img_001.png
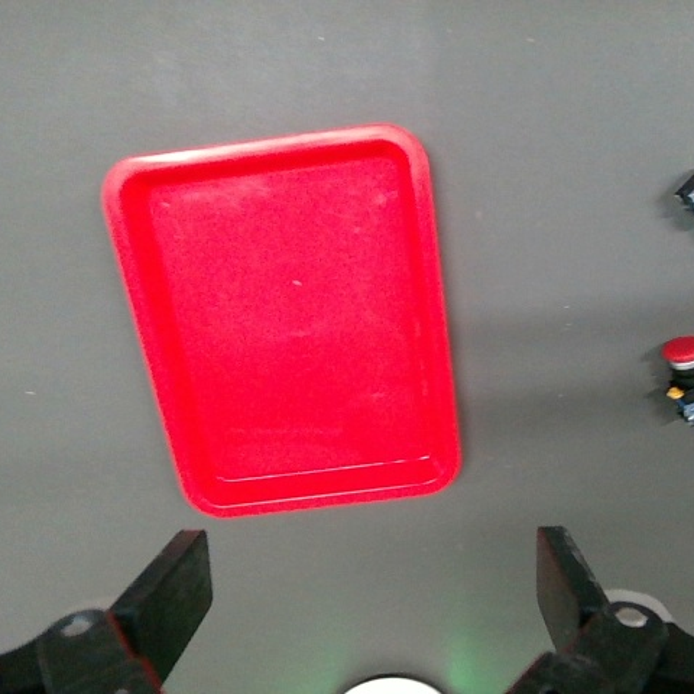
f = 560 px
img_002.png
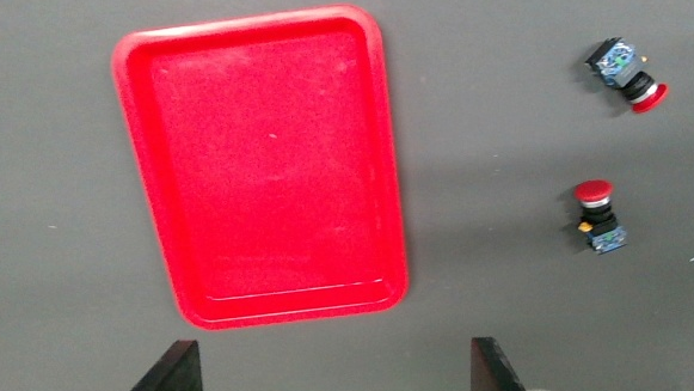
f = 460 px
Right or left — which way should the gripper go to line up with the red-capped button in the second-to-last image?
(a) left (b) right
(b) right
